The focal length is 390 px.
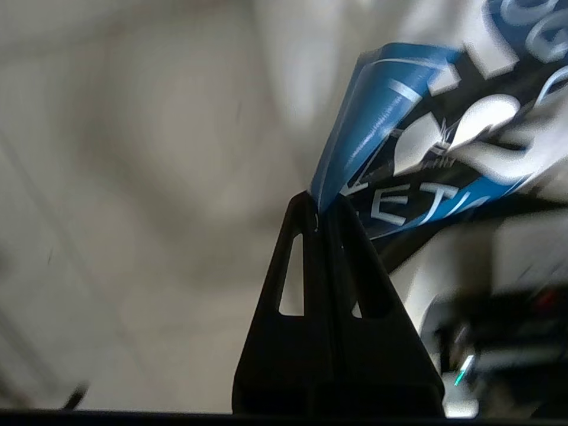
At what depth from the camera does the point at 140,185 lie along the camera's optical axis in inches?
26.82

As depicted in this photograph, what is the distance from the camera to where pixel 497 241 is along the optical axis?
412 millimetres

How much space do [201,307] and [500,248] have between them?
0.604 metres

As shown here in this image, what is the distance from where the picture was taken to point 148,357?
0.912m

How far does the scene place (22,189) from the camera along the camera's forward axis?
687 mm

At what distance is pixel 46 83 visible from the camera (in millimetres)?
596

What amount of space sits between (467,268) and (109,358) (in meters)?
0.837

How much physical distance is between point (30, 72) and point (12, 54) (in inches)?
1.22

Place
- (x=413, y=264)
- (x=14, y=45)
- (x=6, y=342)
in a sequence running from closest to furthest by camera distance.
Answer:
(x=413, y=264) < (x=14, y=45) < (x=6, y=342)

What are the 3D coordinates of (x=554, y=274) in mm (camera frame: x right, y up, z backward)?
(296, -68, -423)

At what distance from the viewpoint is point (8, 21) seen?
553mm

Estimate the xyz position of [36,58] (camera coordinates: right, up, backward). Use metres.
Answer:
(-0.371, 0.231, -0.578)

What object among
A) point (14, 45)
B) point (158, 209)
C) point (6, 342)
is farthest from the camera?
point (6, 342)

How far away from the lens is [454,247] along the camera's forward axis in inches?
16.43

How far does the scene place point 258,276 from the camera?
2.565 feet

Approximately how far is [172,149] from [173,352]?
0.510 m

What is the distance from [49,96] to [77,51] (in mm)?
90

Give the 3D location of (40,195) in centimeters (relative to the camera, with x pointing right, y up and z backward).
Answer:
(-43.8, 3.1, -69.2)

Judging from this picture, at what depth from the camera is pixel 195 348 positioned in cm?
89.4

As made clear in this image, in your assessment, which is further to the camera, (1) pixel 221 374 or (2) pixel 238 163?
(1) pixel 221 374

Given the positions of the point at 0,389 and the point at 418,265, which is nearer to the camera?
the point at 418,265

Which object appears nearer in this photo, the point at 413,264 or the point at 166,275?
the point at 413,264

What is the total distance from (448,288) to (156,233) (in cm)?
52.0
